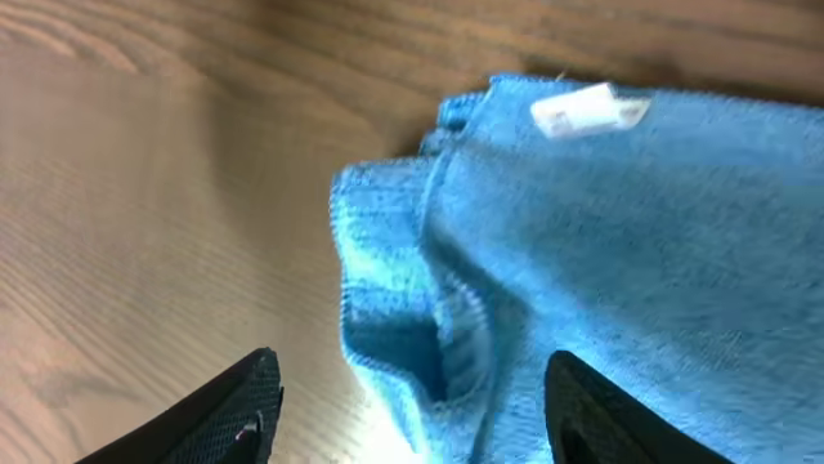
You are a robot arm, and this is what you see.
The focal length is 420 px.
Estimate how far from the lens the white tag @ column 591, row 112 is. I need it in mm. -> ~118 mm.
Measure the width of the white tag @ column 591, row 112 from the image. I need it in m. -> ~0.013 m.
